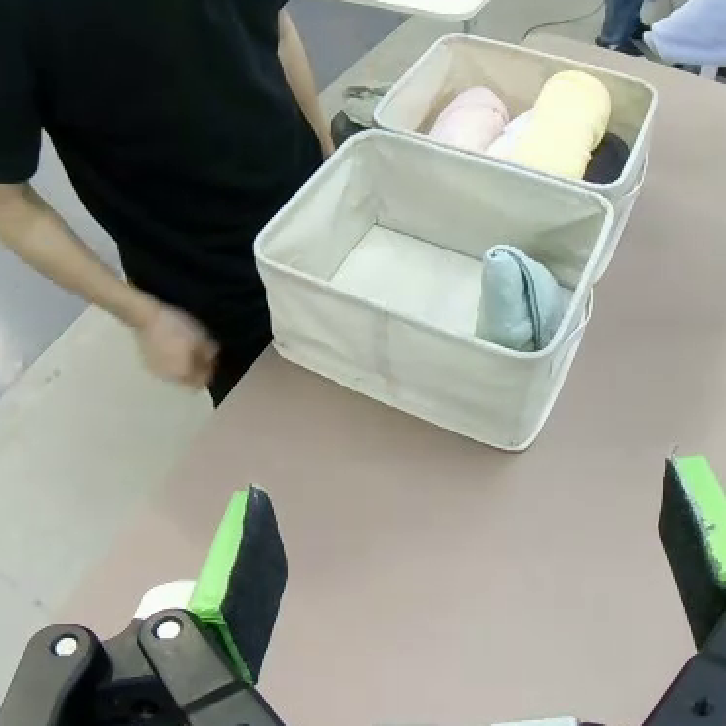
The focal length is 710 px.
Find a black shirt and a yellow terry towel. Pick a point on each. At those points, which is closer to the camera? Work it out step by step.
Black shirt: pixel (116, 30), depth ~ 56.6 cm
Yellow terry towel: pixel (556, 143), depth ~ 71.6 cm
Compare the depths: 56.6 < 71.6
Answer: black shirt
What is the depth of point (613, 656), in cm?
50.0
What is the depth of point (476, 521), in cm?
58.6
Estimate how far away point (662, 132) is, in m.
0.953
